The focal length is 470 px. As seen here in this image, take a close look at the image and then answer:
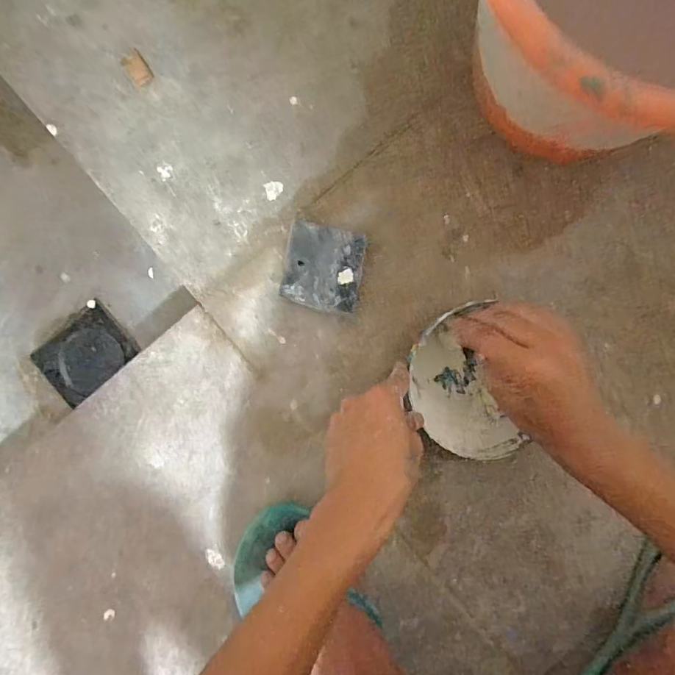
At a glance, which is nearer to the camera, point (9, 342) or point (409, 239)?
point (409, 239)

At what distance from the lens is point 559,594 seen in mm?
462

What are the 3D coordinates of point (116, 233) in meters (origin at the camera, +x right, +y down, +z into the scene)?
(-0.263, -0.124, 0.555)

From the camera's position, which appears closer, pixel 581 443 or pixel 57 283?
pixel 581 443

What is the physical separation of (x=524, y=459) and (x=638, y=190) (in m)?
0.289

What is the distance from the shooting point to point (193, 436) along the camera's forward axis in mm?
459

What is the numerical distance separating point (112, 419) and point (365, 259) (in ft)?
0.957

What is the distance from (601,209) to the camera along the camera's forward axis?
46.4 cm

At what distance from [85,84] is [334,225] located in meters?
0.286

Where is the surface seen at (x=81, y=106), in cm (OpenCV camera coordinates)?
(-25.5, -22.9, 46.3)

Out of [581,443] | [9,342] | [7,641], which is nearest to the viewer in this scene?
[581,443]

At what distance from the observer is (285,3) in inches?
18.52

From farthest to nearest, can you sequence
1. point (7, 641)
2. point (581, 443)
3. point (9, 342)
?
1. point (9, 342)
2. point (7, 641)
3. point (581, 443)

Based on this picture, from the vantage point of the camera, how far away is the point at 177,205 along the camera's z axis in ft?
1.513

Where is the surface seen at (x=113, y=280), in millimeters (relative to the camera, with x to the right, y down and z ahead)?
(-266, -68, 554)

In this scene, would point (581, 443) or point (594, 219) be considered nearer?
point (581, 443)

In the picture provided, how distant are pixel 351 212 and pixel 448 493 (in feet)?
0.966

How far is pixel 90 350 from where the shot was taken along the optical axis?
1.808ft

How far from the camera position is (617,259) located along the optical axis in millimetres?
468

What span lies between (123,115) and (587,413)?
1.644ft

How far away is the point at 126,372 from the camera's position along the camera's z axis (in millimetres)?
452

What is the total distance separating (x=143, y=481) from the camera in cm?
45.8

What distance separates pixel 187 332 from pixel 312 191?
0.187 metres
